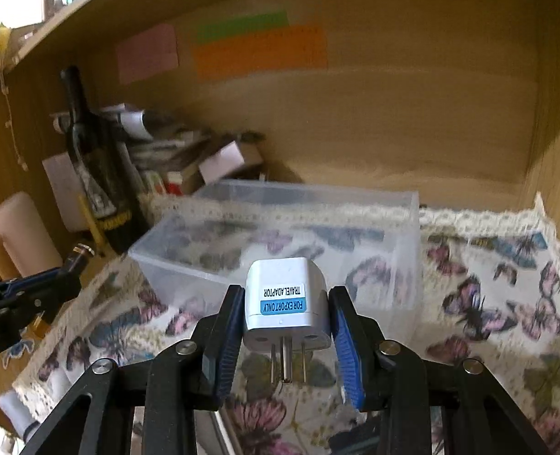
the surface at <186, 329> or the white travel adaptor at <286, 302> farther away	surface at <186, 329>
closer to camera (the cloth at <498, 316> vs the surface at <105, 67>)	cloth at <498, 316>
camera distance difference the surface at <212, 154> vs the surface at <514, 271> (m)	0.147
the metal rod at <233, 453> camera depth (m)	0.143
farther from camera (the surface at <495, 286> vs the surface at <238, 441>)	surface at <495, 286>
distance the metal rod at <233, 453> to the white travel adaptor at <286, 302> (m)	0.135
